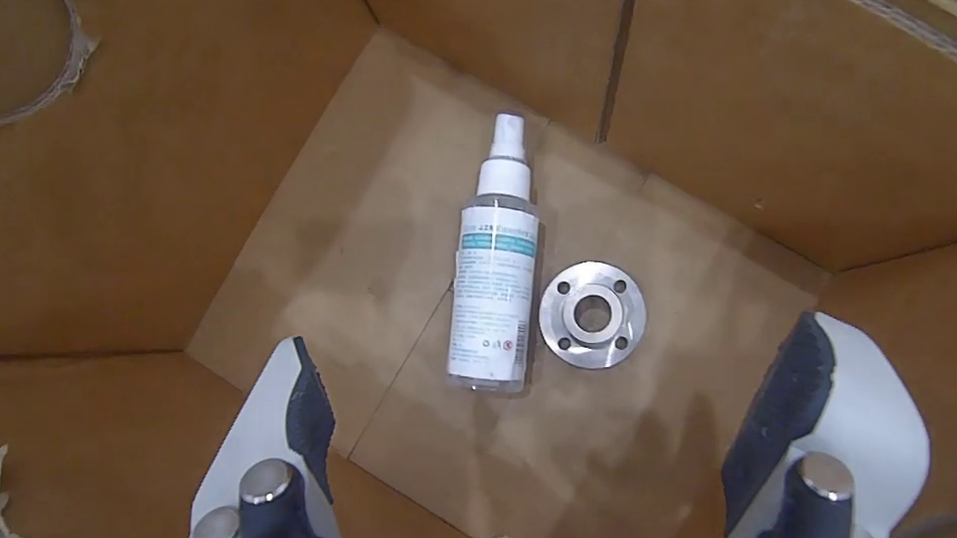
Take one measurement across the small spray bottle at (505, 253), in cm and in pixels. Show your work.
Real size ≈ 4.0 cm
Edge pixels: (457, 249), (539, 256)
Size in the image = sqrt((539 - 457)^2 + (256 - 249)^2) = 82 px
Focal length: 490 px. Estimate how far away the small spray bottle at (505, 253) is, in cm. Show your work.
Distance from the camera = focal length * real size / size in the image = 490 * 4.0 / 82 = 23.9 cm
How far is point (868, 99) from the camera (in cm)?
13.0
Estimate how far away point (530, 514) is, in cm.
26.0
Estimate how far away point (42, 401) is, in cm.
16.9
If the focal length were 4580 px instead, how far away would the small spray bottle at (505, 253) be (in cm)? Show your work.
Distance from the camera = focal length * real size / size in the image = 4580 * 4.0 / 82 = 223.4 cm
